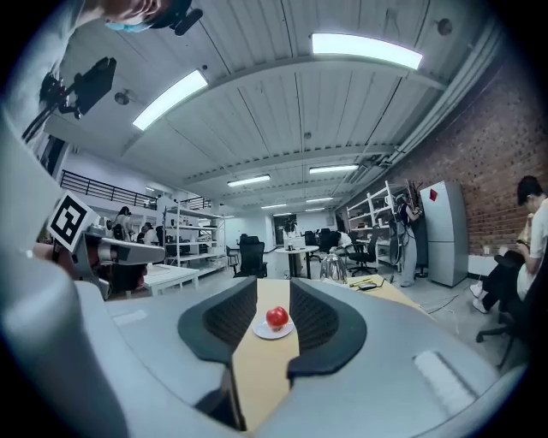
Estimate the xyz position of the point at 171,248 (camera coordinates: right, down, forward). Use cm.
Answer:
(-275.1, 89.5, 283.2)

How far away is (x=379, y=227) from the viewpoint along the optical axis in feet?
7.919

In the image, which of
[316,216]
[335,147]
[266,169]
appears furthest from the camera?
[316,216]

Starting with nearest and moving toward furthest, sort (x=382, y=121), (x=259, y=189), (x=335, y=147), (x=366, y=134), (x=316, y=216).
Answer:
(x=382, y=121)
(x=366, y=134)
(x=335, y=147)
(x=259, y=189)
(x=316, y=216)

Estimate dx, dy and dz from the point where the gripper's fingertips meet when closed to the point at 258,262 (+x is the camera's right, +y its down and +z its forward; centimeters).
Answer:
(-31.9, 83.8, 222.5)

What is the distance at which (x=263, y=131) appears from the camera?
6.566 feet

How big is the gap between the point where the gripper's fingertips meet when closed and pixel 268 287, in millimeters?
815

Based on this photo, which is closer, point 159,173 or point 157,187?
point 159,173

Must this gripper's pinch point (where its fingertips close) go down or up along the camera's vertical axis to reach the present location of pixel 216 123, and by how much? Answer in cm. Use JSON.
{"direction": "up", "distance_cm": 149.4}

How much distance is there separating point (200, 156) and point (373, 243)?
4.183 metres

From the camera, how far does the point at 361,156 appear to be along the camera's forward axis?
8.931 ft

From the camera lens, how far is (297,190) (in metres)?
4.706

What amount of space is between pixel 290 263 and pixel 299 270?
609 mm

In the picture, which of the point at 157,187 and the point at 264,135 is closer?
the point at 264,135

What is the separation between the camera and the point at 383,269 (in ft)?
8.211

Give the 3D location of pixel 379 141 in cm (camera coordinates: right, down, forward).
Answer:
(229.8, -161.9, 216.8)

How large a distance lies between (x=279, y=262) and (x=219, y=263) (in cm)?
209.9

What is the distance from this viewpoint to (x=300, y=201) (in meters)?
5.064

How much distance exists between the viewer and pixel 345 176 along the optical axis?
3.883m

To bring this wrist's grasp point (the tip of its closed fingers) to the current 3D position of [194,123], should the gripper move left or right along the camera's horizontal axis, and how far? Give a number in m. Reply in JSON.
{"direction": "left", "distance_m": 1.258}

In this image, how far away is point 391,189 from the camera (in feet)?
7.698

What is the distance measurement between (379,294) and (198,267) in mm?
4151

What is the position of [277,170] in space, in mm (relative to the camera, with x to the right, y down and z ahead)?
(63, -1218, 3452)

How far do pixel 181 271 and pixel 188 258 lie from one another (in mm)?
1900

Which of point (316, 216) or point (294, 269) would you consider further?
point (316, 216)

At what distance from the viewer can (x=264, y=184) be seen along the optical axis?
4.280 m

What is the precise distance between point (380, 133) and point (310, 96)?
1.728 metres
